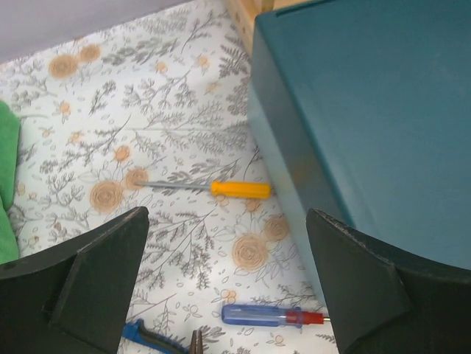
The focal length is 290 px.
Suppose you trimmed away the left half of the picture. Would most of the teal box near (360, 88) remain?
A. yes
B. no
Answer: A
Would turning the camera left swing it toward or away from the teal box near (360, 88)?
A. away from
B. toward
Answer: A
